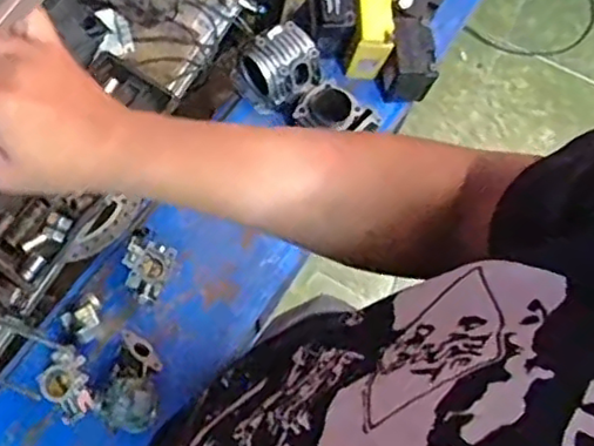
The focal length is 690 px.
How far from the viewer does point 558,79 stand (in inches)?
69.69

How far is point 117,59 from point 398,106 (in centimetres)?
48.7

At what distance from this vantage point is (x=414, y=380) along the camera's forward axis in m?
0.326

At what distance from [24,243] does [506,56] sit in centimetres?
128.6

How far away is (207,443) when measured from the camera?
440mm

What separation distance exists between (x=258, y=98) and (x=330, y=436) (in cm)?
88.4

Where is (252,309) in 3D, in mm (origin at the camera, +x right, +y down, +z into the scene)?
(-69, 123, 1052)

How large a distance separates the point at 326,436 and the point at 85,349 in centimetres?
72.2

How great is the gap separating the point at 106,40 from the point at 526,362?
0.940 meters

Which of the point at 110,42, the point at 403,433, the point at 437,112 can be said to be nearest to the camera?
the point at 403,433

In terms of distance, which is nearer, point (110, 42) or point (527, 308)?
point (527, 308)

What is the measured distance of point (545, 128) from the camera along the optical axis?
1.732 meters

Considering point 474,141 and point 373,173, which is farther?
point 474,141

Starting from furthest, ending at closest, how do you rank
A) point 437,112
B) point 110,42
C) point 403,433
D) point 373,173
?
point 437,112
point 110,42
point 373,173
point 403,433

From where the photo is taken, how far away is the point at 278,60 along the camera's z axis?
3.647 feet

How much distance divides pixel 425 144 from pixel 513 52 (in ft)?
4.801

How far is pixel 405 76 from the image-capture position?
3.808 feet

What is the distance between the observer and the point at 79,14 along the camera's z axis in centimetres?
103.9

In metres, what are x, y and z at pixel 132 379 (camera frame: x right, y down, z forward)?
(-0.219, 0.203, 0.924)

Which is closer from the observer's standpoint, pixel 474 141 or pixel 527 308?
pixel 527 308

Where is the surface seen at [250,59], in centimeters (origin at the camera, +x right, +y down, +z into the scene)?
(-7.7, -27.2, 112.4)

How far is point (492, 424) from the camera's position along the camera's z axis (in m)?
0.279

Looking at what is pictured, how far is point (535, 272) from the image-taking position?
325 mm
